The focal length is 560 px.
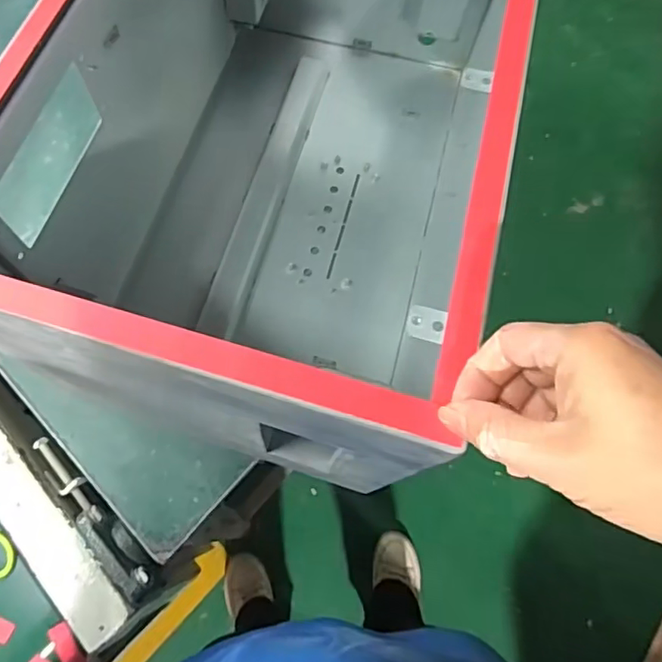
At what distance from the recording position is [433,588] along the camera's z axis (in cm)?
122.6

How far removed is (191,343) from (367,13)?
59.3 centimetres

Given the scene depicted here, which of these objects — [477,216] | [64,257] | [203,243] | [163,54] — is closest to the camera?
[477,216]

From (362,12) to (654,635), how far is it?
122.9 cm

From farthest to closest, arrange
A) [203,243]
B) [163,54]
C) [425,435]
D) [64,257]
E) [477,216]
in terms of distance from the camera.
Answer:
[203,243] > [163,54] > [64,257] > [477,216] > [425,435]

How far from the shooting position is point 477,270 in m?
0.281

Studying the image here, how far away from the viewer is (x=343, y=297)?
1.977 feet

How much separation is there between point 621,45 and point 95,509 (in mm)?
1956

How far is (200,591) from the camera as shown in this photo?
1.155m

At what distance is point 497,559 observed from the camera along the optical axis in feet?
3.934

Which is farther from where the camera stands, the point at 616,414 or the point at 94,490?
the point at 94,490

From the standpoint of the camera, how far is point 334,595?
1188mm

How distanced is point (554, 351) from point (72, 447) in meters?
0.479

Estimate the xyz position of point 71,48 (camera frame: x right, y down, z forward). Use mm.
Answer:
(-184, -200, 357)

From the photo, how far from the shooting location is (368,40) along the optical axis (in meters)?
0.701

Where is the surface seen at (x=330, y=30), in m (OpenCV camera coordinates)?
(-0.003, -0.400, 0.703)

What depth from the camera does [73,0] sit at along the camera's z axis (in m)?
0.342

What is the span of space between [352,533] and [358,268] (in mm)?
764

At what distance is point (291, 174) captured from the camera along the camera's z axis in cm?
65.1

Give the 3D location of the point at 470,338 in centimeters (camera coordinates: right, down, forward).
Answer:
(6.2, 0.1, 27.2)

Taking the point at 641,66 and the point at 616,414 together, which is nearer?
the point at 616,414

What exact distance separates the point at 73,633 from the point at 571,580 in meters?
1.071

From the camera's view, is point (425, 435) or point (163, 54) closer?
point (425, 435)
